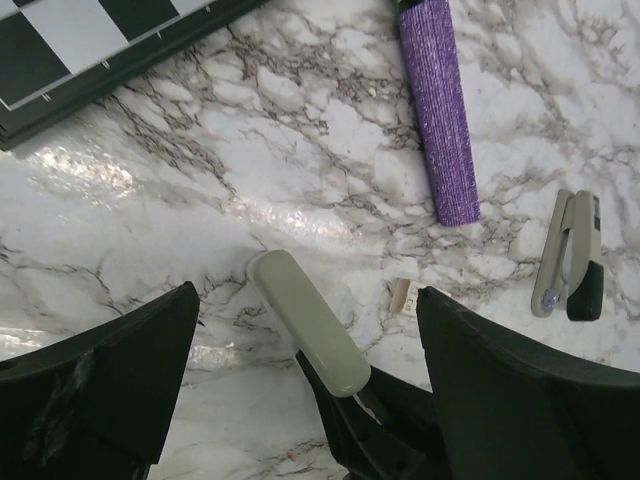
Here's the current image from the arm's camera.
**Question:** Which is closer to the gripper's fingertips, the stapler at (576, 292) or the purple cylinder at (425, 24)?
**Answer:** purple cylinder

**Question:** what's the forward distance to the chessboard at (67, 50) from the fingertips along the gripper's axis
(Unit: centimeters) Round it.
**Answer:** 13

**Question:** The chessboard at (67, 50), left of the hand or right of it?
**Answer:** left

